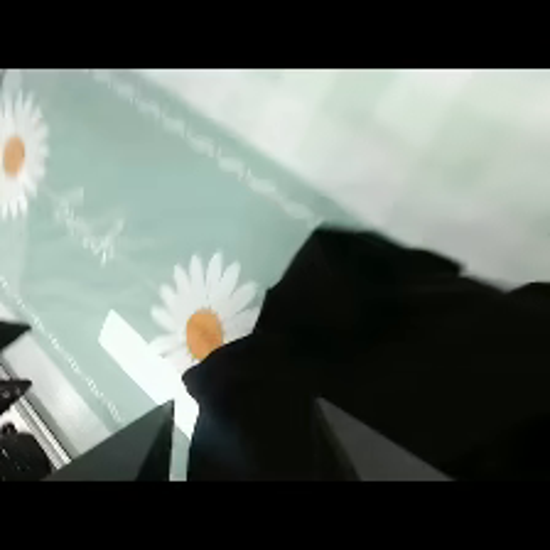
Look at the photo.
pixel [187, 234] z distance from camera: 17.6 in
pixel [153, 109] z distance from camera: 18.4 in
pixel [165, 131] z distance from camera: 18.1 in
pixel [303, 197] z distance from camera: 14.9 in
